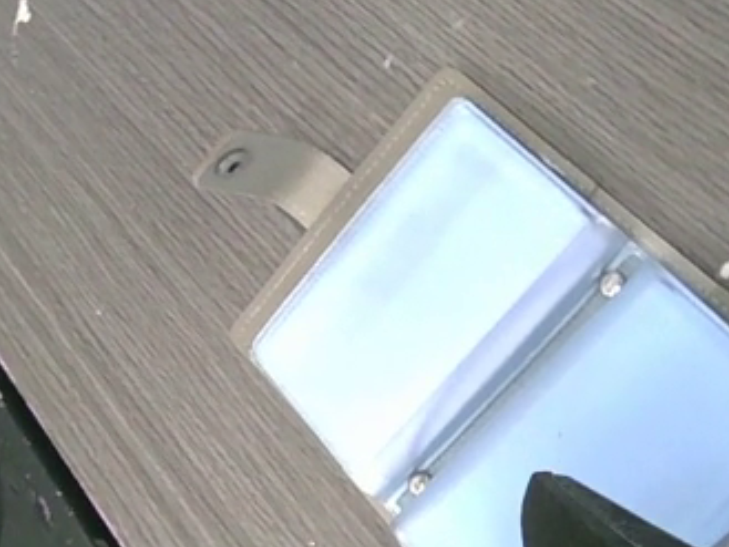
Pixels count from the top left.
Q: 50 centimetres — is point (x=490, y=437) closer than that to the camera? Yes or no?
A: yes
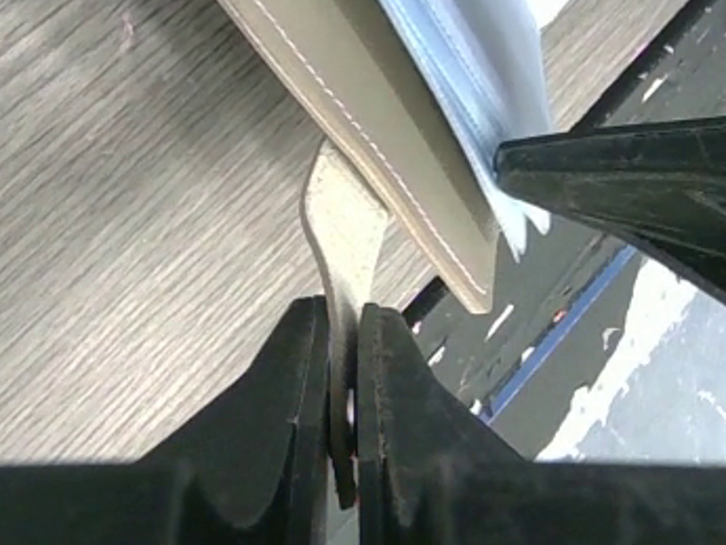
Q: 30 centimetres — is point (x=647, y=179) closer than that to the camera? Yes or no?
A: yes
